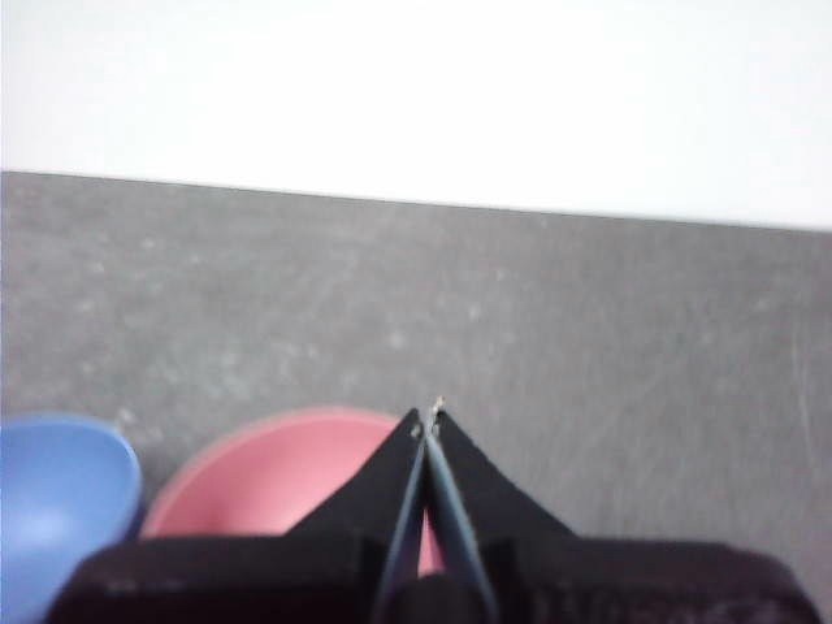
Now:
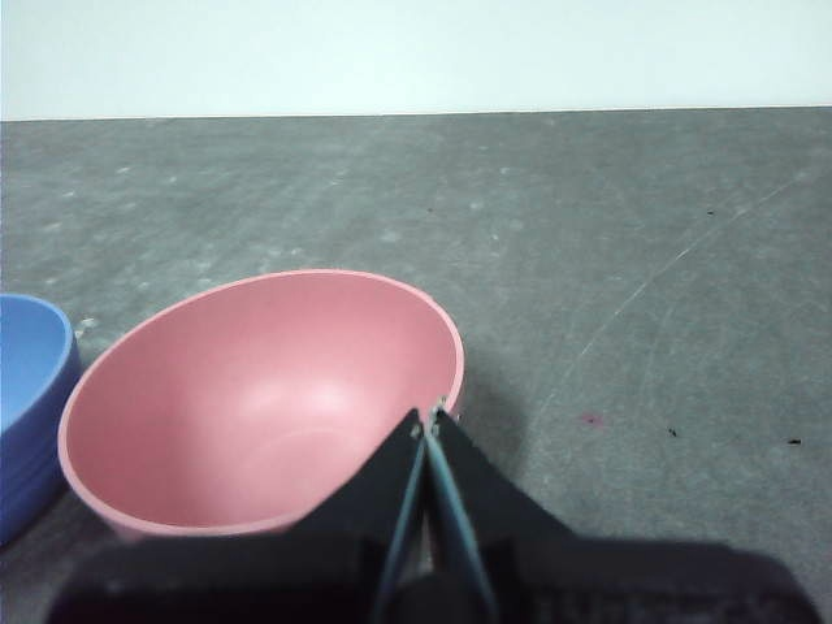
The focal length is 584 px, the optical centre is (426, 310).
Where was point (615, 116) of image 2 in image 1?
[601, 221]
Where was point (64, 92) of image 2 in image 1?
[89, 153]
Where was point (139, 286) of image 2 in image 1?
[172, 380]
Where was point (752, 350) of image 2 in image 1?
[705, 487]
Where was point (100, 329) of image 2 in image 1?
[139, 426]
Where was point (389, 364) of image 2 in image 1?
hidden
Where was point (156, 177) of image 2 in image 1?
[180, 255]
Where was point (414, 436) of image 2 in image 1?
on the gripper
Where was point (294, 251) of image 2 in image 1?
[311, 351]
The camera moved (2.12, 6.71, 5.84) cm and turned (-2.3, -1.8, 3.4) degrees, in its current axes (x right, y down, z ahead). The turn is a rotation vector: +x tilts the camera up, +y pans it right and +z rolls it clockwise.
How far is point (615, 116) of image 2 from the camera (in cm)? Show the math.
Same point in image 1: (601, 221)
Lens distortion: small
Corrected for the turn = (601, 221) rotated by (2.3, 1.8, -3.4) degrees = (616, 185)
Disparity in y = 185 - 116 = 69 px
Pixels from centre = 185 - 310 = -125 px
Depth = (focal length * move down - pixels from centre * move ahead) / disparity = (584 * 6.71 - (-125) * 5.84) / 69 = (3918.64 - (-730)) / 69 = 4648.64 / 69 = 67.4 cm
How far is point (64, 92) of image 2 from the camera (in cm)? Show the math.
Same point in image 1: (89, 153)
Lens distortion: small
Corrected for the turn = (89, 153) rotated by (2.3, 1.8, -3.4) degrees = (100, 150)
Disparity in y = 150 - 92 = 58 px
Pixels from centre = 150 - 310 = -160 px
Depth = (focal length * move down - pixels from centre * move ahead) / disparity = (584 * 6.71 - (-160) * 5.84) / 58 = (3918.64 - (-934.4)) / 58 = 4853.04 / 58 = 83.7 cm
